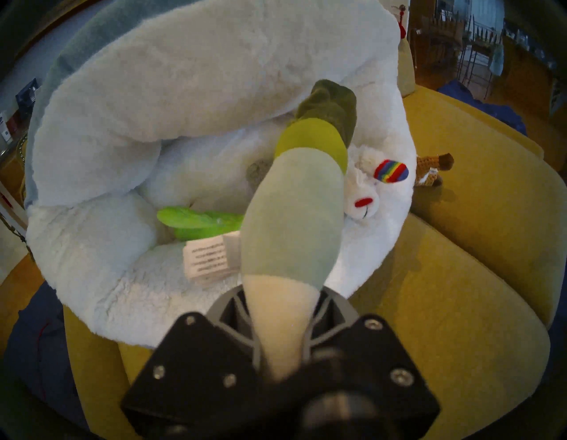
From the lens, the brown knitted animal at pixel x=428, y=169 is about thirty-seven centimetres away.
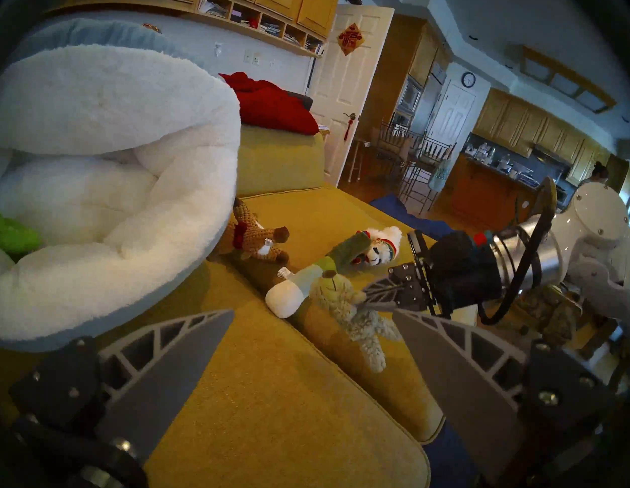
From the lens, the white animal at pixel x=378, y=245 is about fifty-two centimetres away.
